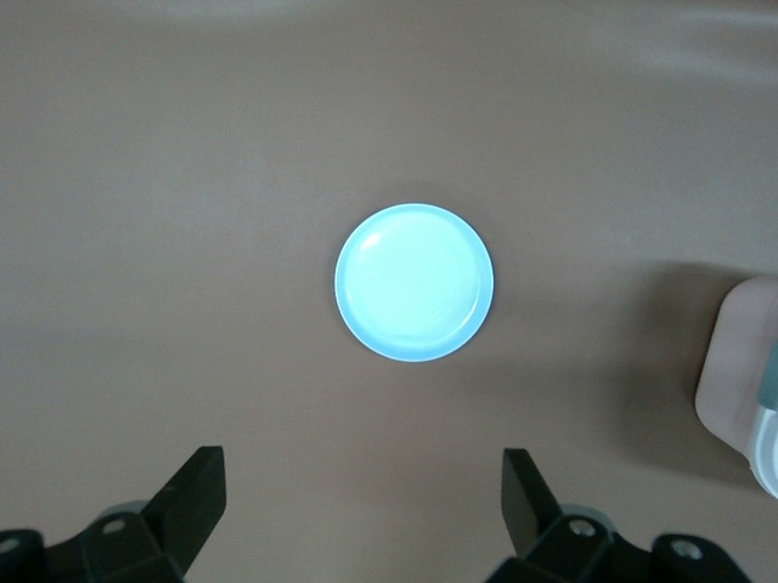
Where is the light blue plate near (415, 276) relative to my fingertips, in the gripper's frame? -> Right by 1.4 in, then up by 2.0 in, then forward by 16.0 in
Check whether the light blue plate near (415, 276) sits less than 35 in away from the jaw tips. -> Yep
